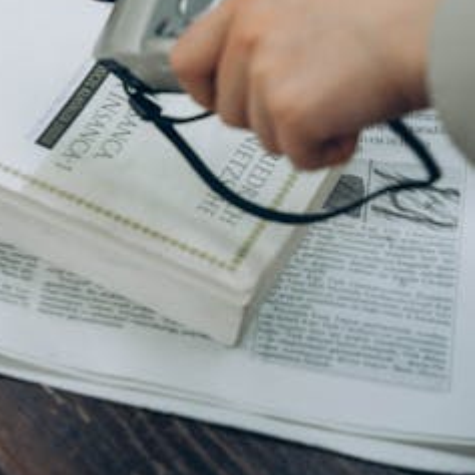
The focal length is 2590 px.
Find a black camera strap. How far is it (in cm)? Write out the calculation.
Pixel: (237, 199)
Opposite edges: (101, 63), (433, 183)
Span in pixels = √((433 − 101)² + (183 − 63)²) = 353 px
Real span ≈ 16.7 cm
Distance = focal length × real span / span in pixels = 2590 × 16.7 / 353 = 122.5 cm
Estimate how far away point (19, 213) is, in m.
1.219
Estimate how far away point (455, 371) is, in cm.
120.1
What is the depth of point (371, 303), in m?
1.227
